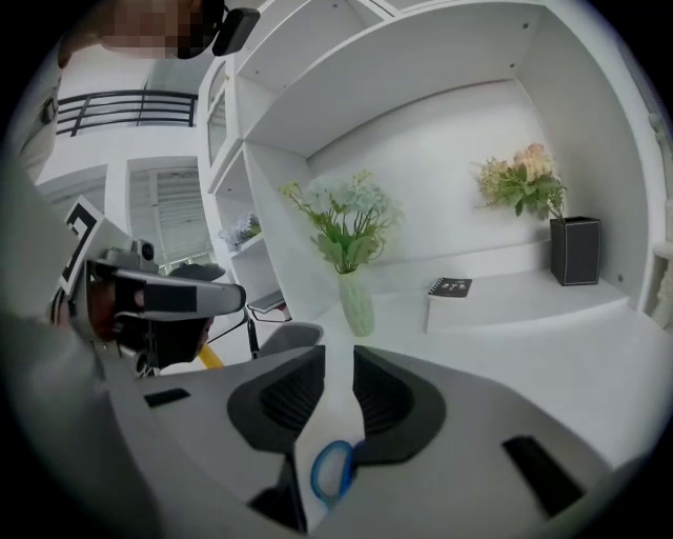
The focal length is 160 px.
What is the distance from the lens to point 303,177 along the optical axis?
0.466m

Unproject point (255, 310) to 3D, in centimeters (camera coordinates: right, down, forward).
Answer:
(-25.2, 12.3, 43.8)

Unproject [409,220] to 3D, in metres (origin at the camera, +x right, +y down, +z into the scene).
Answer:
(0.189, -0.130, 0.398)

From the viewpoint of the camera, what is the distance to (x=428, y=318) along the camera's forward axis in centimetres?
25.6

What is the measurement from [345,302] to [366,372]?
0.192 metres

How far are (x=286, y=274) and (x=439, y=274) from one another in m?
0.390

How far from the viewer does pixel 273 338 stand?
0.208m

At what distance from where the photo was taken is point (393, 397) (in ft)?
0.205

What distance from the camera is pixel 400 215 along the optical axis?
0.700ft

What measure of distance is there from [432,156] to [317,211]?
0.351 metres

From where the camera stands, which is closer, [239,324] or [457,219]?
[457,219]

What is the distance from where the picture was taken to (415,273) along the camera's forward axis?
41.2 centimetres

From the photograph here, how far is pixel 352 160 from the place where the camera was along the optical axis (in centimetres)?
42.8

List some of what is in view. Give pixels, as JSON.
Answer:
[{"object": "blue ring", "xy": [330, 470]}]

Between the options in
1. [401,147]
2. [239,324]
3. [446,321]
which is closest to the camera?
[446,321]

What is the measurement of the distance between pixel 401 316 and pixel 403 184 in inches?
13.09

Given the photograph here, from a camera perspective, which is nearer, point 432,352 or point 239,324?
point 432,352

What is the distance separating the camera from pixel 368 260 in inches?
10.65
